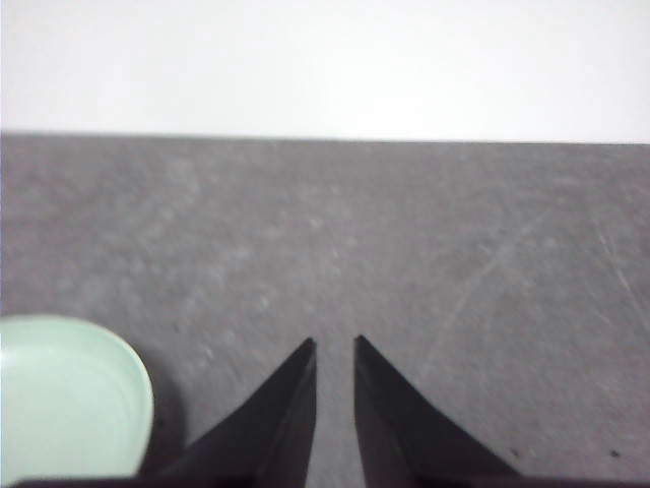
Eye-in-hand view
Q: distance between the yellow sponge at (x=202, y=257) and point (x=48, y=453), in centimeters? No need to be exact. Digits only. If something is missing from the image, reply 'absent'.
absent
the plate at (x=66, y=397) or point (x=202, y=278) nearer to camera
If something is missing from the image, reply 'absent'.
plate at (x=66, y=397)
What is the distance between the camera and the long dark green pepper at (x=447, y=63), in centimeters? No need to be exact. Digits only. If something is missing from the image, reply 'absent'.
absent
